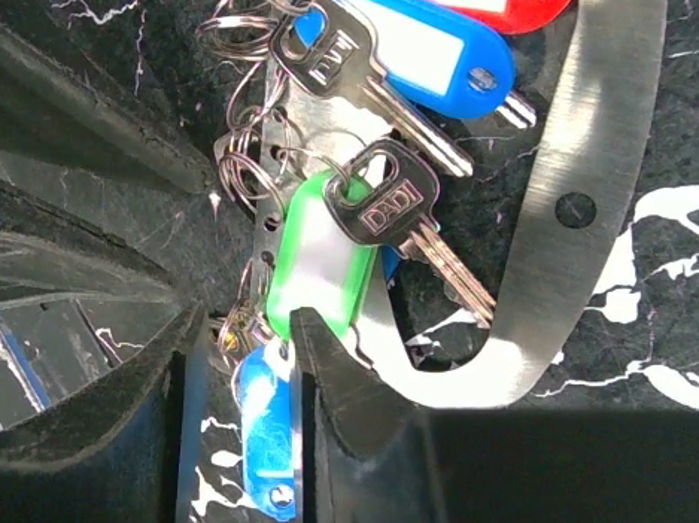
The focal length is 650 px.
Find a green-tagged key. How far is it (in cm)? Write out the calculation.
Position in the image: (322, 267)
Edges: (279, 249), (369, 270)
Apparent span = √((369 - 279)² + (270 - 249)²) = 92 px
Actual span ≈ 2.3 cm
Depth = focal length · actual span / apparent span = 650 · 2.3 / 92 = 16.2 cm
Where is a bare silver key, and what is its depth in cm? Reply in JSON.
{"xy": [336, 69], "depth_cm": 14.2}
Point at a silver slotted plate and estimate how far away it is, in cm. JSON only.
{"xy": [590, 151], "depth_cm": 12.8}
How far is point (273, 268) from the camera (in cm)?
17.7
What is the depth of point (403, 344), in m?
0.164
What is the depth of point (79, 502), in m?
0.055
